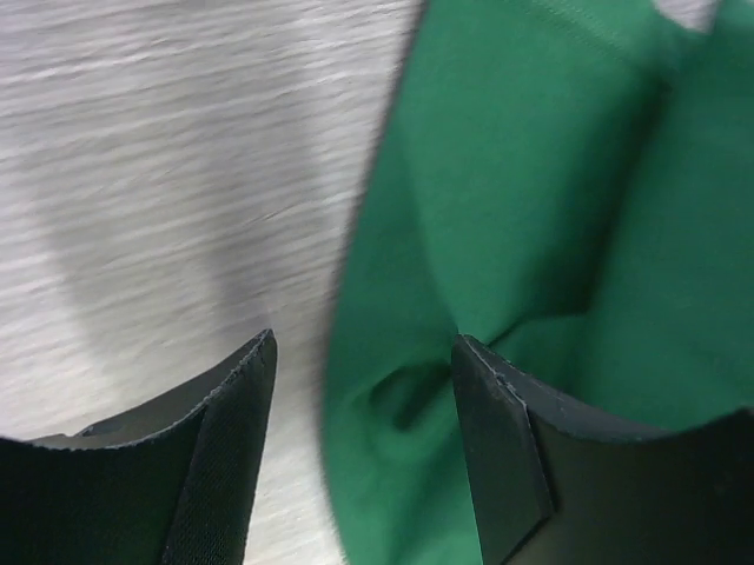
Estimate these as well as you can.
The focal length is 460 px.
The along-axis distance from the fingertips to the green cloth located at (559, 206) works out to 5.0 cm.
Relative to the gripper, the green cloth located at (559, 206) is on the right.
